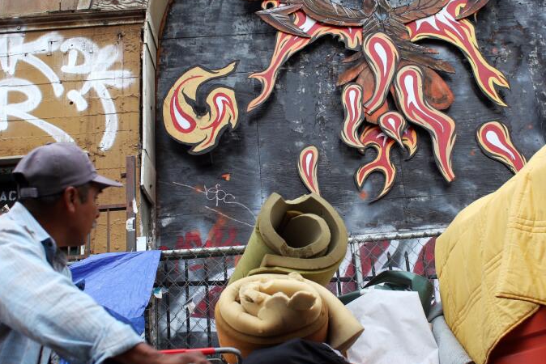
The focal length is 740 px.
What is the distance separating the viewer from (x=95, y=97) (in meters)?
8.43

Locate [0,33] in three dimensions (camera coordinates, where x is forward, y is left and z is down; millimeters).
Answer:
(8786, 3187, -1743)

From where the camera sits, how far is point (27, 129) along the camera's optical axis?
832cm

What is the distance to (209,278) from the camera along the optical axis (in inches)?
309

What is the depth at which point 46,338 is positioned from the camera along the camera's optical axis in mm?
2183

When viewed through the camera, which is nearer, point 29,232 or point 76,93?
point 29,232

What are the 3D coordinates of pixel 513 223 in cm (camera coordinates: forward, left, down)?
(363, -119, 21)

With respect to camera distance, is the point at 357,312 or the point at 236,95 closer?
the point at 357,312

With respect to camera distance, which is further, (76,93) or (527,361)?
(76,93)

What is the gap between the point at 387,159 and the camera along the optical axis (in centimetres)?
862

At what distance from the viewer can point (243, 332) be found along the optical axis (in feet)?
13.5

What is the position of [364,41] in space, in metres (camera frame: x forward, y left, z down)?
(8.98, -1.12, -1.72)

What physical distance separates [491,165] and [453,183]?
20.7 inches

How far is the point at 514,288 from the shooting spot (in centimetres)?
353

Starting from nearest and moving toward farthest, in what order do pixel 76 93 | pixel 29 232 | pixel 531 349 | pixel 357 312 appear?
1. pixel 29 232
2. pixel 531 349
3. pixel 357 312
4. pixel 76 93

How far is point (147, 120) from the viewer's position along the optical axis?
8.45m

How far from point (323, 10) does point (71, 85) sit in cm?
317

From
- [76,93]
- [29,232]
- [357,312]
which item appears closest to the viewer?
[29,232]

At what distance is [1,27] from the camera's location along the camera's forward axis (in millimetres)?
8792

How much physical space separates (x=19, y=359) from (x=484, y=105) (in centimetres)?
734

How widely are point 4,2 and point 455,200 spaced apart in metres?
5.83

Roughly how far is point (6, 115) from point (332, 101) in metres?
3.74

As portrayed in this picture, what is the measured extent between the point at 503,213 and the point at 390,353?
3.60 feet
